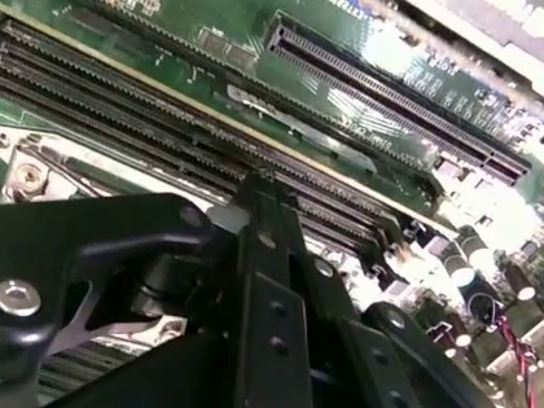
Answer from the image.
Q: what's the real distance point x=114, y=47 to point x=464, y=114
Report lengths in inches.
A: The distance is about 4.1 in.
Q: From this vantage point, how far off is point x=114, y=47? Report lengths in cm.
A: It's about 11.9 cm away.
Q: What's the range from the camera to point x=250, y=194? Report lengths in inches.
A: Close to 5.6 in.
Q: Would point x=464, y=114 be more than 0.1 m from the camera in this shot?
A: Yep
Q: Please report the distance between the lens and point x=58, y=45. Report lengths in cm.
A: Looks like 13.6 cm.
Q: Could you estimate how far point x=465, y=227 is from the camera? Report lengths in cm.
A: I'd estimate 18.6 cm.
